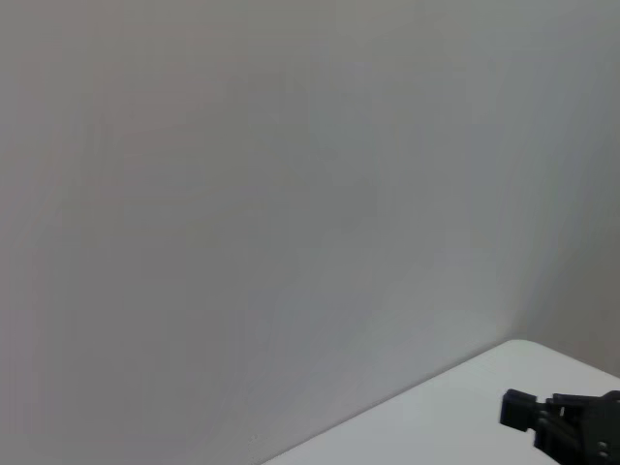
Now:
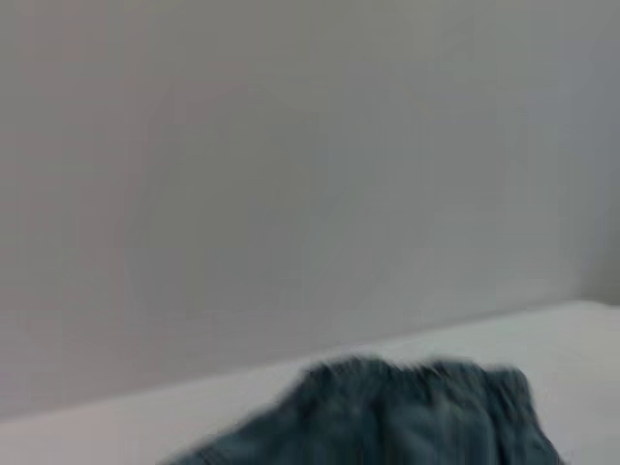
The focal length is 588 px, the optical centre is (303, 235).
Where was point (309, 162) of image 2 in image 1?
[281, 288]
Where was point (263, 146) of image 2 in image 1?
[232, 283]
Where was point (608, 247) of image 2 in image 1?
[556, 307]
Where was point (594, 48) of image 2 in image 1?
[551, 125]
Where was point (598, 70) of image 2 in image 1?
[553, 144]
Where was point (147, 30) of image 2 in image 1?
[102, 188]
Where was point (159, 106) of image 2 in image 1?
[117, 265]
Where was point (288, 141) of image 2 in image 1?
[259, 272]
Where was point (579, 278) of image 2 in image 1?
[530, 341]
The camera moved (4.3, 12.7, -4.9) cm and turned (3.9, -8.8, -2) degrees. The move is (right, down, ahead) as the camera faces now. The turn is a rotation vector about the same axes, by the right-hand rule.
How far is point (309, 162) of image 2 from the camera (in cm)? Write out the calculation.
In image 1: (281, 288)
Lens distortion: small
With the camera's turn undone = (281, 288) rotated by (-3.9, 8.8, 2) degrees = (369, 330)
Shift in y = 330 − 162 = 168 px
Pixels from centre = 330 − 235 = 95 px
Depth = (focal length × move down − pixels from centre × move ahead) / shift = (588 × 12.7 − 95 × (-4.9)) / 168 = (7467.6 − (-465.5)) / 168 = 7933.1 / 168 = 47.2 cm
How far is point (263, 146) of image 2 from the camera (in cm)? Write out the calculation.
In image 1: (232, 283)
Lens distortion: small
With the camera's turn undone = (232, 283) rotated by (-3.9, 8.8, 2) degrees = (320, 322)
Shift in y = 322 − 146 = 176 px
Pixels from centre = 322 − 235 = 87 px
Depth = (focal length × move down − pixels from centre × move ahead) / shift = (588 × 12.7 − 87 × (-4.9)) / 176 = (7467.6 − (-426.3)) / 176 = 7893.9 / 176 = 44.9 cm
